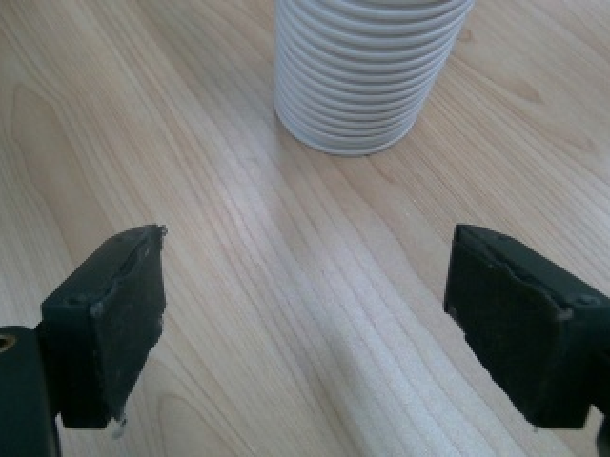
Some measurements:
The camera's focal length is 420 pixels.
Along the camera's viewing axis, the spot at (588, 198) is 198 mm out.
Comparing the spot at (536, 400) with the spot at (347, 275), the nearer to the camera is the spot at (536, 400).
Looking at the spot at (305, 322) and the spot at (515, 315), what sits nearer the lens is the spot at (515, 315).
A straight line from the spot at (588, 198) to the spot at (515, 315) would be 152 mm long.
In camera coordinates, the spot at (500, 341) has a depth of 84 mm.
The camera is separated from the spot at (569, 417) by 75 mm.
